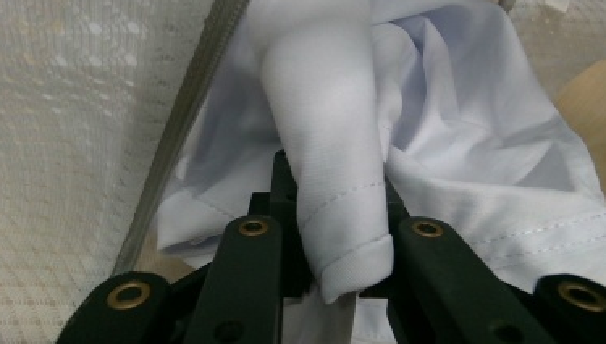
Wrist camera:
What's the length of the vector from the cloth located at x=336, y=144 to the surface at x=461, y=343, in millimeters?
43 millimeters
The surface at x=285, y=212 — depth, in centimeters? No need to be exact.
8 centimeters
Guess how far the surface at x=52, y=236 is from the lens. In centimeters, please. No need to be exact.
13 centimeters
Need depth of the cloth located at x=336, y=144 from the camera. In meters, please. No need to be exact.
0.08 meters
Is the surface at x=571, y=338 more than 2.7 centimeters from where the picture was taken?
Yes
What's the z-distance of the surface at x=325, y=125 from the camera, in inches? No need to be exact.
3 inches
